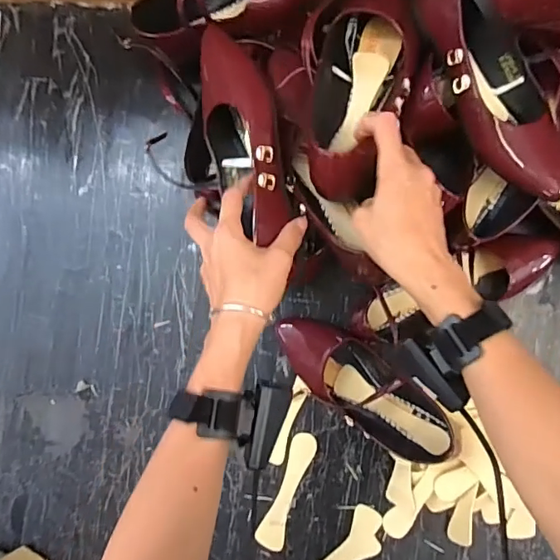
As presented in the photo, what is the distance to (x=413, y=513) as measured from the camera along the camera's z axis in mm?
541

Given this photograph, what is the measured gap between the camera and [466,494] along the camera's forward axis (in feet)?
1.754

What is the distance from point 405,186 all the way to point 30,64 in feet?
1.698

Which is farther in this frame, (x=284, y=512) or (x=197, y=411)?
(x=284, y=512)

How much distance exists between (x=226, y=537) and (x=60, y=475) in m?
0.226

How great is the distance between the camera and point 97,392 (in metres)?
0.617

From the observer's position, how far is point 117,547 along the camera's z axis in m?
0.319

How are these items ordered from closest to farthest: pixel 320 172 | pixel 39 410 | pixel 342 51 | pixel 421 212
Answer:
1. pixel 421 212
2. pixel 320 172
3. pixel 342 51
4. pixel 39 410

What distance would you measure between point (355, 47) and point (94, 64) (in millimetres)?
332

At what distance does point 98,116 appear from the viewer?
2.085 feet

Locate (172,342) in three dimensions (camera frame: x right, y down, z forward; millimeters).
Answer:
(-133, 78, 608)

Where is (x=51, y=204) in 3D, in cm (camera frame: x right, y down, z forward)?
(-28.3, -9.2, 63.7)

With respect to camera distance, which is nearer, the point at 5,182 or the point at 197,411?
the point at 197,411

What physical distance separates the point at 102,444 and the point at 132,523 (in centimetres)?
31.6

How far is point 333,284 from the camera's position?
59.1cm

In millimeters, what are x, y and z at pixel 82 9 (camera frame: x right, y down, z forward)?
(-239, -326, 641)

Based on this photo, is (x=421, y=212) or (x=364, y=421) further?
(x=364, y=421)

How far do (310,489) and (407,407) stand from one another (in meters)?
0.157

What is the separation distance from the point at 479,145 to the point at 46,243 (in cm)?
51.2

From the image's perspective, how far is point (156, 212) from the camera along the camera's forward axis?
0.617m

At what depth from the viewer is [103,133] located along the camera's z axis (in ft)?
2.076

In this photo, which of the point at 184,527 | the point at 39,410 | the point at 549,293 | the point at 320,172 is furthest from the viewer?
the point at 39,410

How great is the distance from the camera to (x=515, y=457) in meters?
0.316
